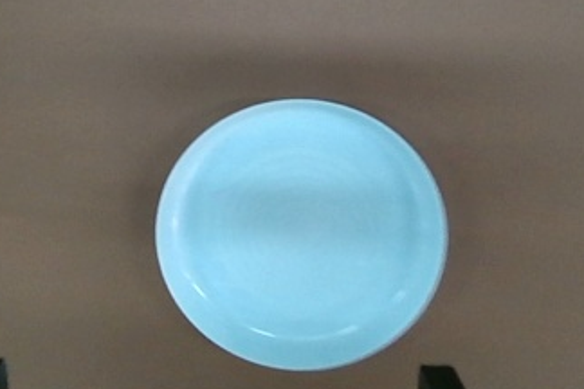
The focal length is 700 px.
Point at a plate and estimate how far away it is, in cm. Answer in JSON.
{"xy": [303, 235], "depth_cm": 46.4}
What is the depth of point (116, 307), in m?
0.49
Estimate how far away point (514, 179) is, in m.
0.45
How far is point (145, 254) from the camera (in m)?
0.48
